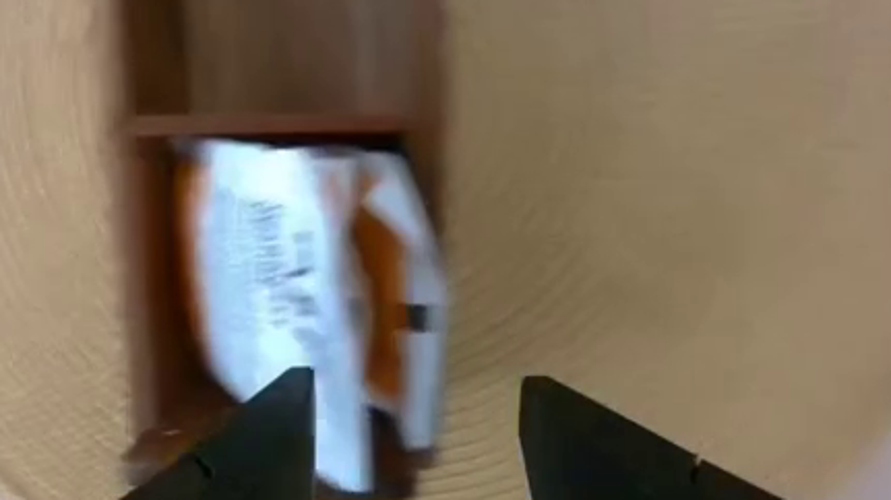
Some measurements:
i'm wondering: would 2 in forward leave the fingertips short of the orange sachet at (298, 310)? Answer: no
I need the image direction: is the brown box at (284, 21) up or down from the orange sachet at (298, 310) in this shot? Answer: up
OK, so which way does the brown box at (284, 21) need to be slid to line up with the gripper, left or right in this view? Answer: right
Look at the orange sachet at (298, 310). Is the brown box at (284, 21) closer to the camera than that, or farther? Answer: farther
is the orange sachet at (298, 310) on the right or left of the robot hand in this shot? Answer: left
